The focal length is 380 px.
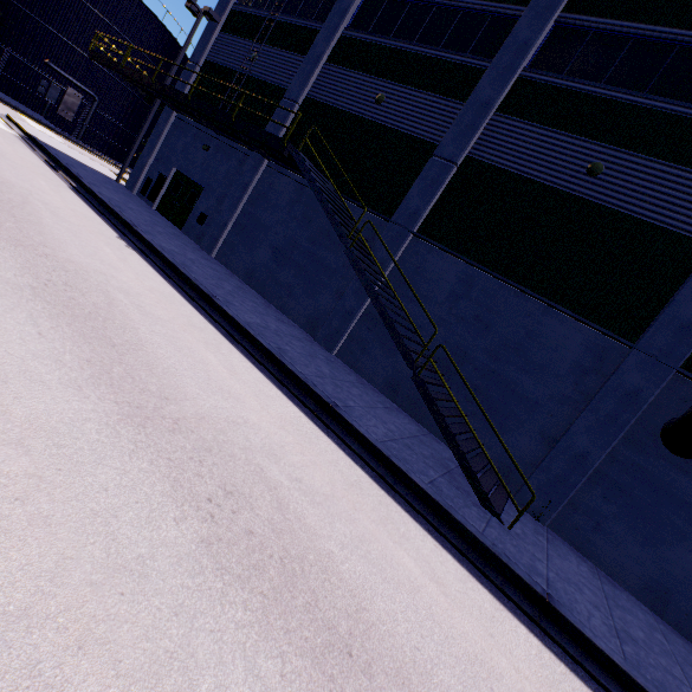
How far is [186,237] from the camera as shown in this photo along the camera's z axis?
59.0 ft

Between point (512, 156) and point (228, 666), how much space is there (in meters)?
13.5

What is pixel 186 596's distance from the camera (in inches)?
114

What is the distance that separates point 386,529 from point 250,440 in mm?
2386

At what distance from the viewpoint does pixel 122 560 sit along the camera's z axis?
2855 millimetres

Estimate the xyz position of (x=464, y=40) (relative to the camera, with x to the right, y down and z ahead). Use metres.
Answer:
(4.07, -10.49, 13.24)

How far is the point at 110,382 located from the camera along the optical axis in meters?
4.77

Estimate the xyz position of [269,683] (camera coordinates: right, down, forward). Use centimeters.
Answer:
(-55, 243, 268)

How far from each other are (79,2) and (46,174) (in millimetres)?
26761

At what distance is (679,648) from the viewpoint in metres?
7.47

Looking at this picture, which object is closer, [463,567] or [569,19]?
[463,567]

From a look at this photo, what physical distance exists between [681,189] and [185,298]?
42.4 ft

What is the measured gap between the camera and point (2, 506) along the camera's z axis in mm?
2696

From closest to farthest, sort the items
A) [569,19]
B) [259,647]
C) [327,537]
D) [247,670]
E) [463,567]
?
1. [247,670]
2. [259,647]
3. [327,537]
4. [463,567]
5. [569,19]

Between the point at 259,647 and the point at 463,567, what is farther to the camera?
the point at 463,567

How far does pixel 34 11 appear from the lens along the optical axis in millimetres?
28059

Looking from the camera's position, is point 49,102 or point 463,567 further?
point 49,102

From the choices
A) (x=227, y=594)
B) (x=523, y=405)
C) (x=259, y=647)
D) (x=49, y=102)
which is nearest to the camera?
(x=259, y=647)

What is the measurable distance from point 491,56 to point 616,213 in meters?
6.96

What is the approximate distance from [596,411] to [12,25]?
143ft

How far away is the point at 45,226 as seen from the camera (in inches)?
337

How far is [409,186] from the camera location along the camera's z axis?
1318cm

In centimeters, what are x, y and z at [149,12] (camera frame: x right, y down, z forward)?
(-1631, -2766, 3185)
